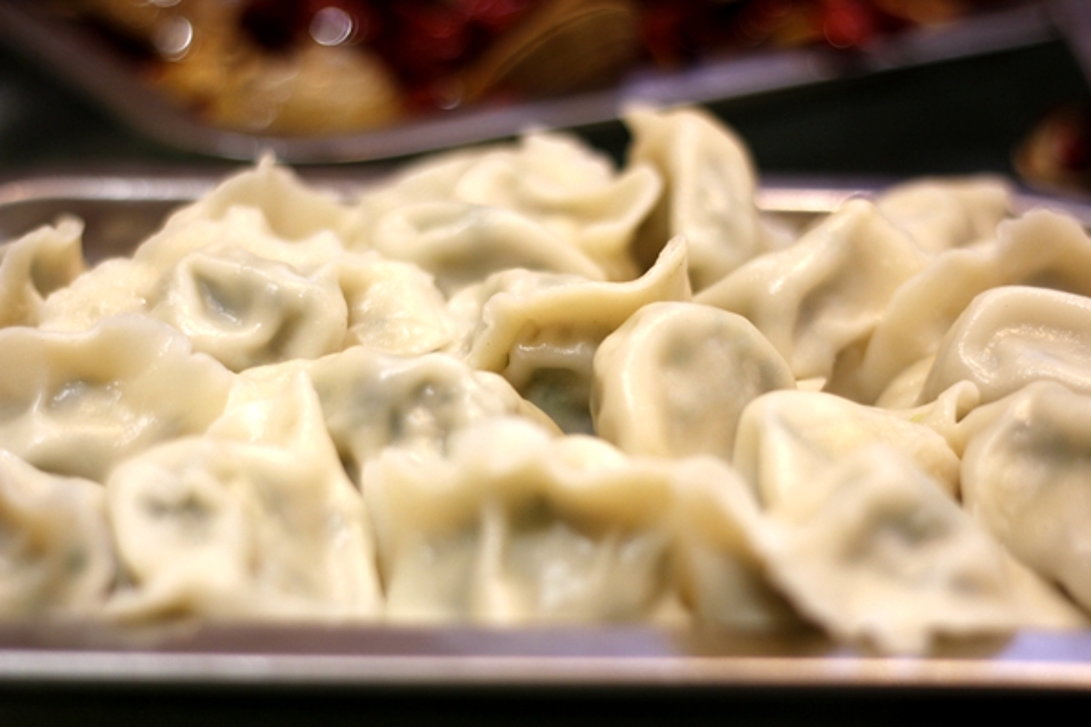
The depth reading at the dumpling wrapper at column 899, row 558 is 28.8 centimeters.
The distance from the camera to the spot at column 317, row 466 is 31.9 centimeters.
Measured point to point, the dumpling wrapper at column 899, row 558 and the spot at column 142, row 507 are 15.6 centimeters apart.
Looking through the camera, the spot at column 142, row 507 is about 29.6 centimeters away.
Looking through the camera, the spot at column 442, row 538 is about 30.6 centimeters away.
